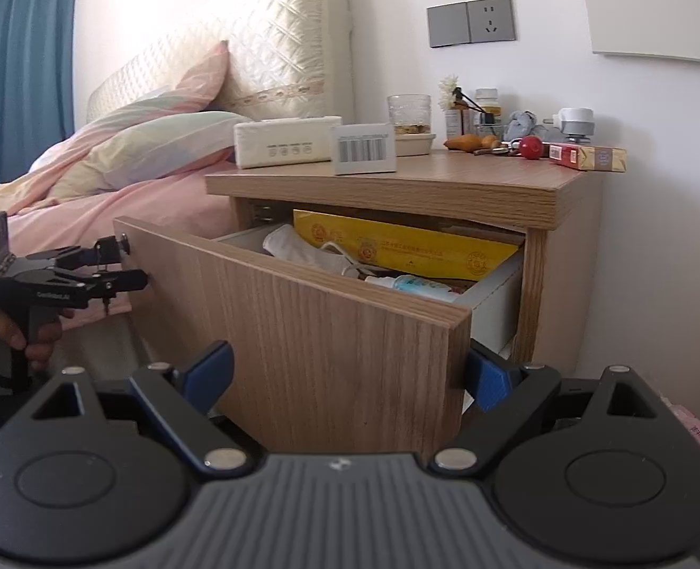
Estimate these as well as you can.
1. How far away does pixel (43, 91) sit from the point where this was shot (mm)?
It's about 1968 millimetres away.
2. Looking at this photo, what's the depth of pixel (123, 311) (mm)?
Estimated at 433 millimetres.
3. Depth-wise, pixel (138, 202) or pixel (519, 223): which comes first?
The nearer one is pixel (519, 223).
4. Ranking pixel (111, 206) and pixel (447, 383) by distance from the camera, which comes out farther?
Pixel (111, 206), by depth.
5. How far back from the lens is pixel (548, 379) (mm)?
Roughly 86 millimetres.
